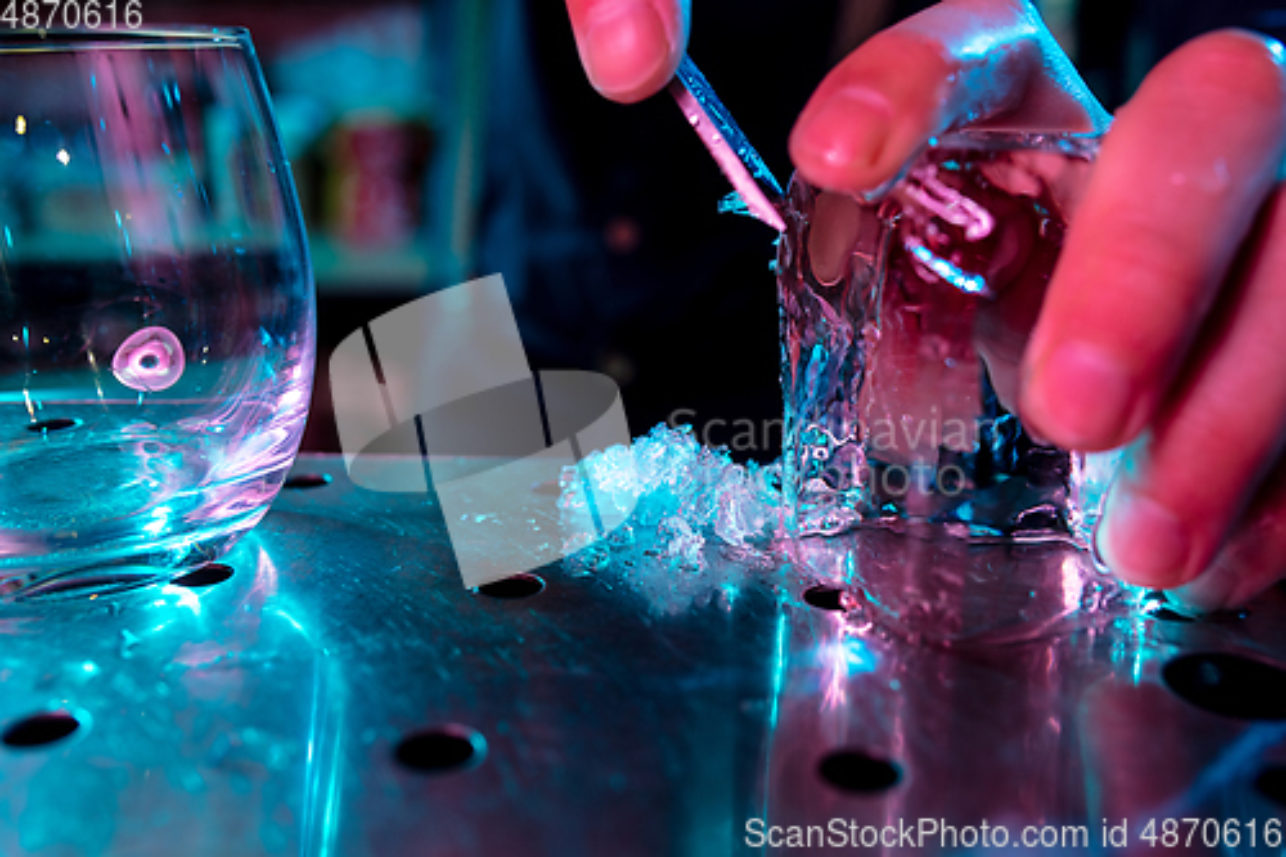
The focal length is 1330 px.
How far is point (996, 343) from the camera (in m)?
0.170
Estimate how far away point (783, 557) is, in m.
0.190
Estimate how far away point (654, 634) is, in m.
0.167
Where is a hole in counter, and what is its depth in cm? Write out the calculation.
Position in the image: (441, 750)
Edges: (394, 755), (484, 745)
Apparent size = √((484 - 394)² + (755 - 745)²) = 91 px
Actual size ≈ 1.0 cm
Depth = focal length · actual size / apparent size = 1330 · 1.0 / 91 = 14.6 cm
